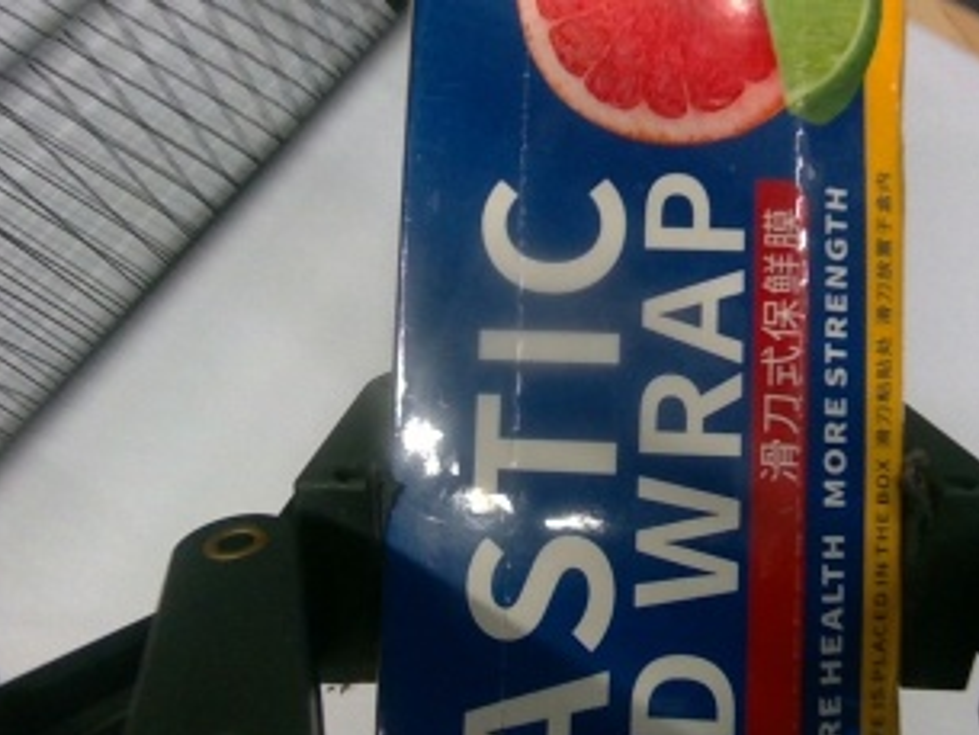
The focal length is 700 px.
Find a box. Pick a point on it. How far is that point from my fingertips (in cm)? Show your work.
Where the fingertips would meet: pixel (603, 425), depth ≈ 11.2 cm
Box: pixel (640, 579), depth ≈ 6.1 cm
Forward = object depth - fingertip depth = 6.1 - 11.2 = -5.1 cm
Right of the fingertips ≈ -0.1 cm
Down from the fingertips ≈ 1.0 cm
Total distance = sqrt(forward^2 + right^2 + down^2) = sqrt((-5.1)^2 + (-0.1)^2 + 1.0^2) = 5.2 cm
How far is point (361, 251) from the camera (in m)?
0.275
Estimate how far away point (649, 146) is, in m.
0.063
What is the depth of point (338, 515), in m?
0.062
